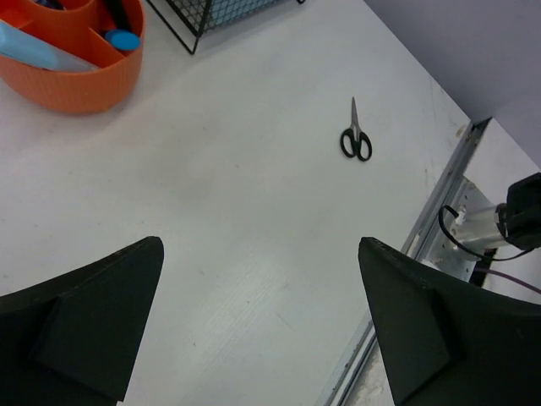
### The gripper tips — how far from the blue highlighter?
Approx. 27.1 cm

